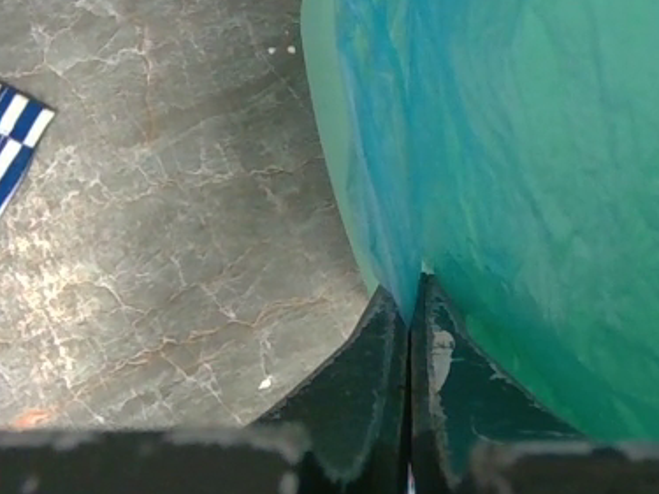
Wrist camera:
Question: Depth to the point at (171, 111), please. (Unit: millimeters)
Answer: 282 mm.

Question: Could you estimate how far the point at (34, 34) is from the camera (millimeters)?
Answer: 267 mm.

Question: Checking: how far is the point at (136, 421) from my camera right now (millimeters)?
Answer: 308 mm.

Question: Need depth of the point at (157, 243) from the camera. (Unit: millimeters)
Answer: 293 mm.

